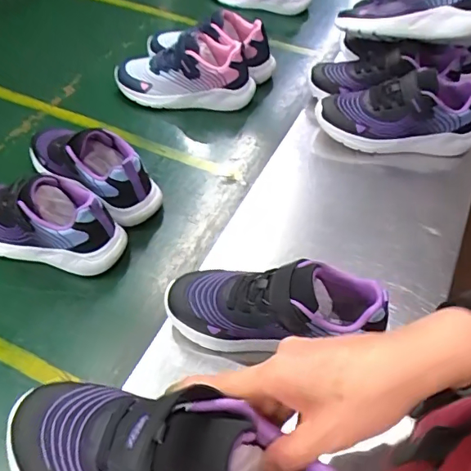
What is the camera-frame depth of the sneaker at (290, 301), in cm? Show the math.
Edges: (168, 318), (386, 294)
Actual size across the line of sight ~ 21.9 cm
Size in the image = sqrt((386 - 168)**2 + (318 - 294)**2) = 219 px
Focal length ~ 480 px
Distance from the camera = focal length * actual size / size in the image = 480 * 21.9 / 219 = 48.0 cm
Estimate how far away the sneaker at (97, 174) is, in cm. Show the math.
Edges: (37, 132), (159, 209)
Actual size across the line of sight ~ 19.2 cm
Size in the image = sqrt((159 - 37)**2 + (209 - 132)**2) = 144 px
Distance from the camera = focal length * actual size / size in the image = 480 * 19.2 / 144 = 64.0 cm
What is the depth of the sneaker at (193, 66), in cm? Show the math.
Edges: (114, 77), (255, 82)
Actual size across the line of sight ~ 22.9 cm
Size in the image = sqrt((255 - 114)**2 + (82 - 77)**2) = 141 px
Distance from the camera = focal length * actual size / size in the image = 480 * 22.9 / 141 = 78.0 cm
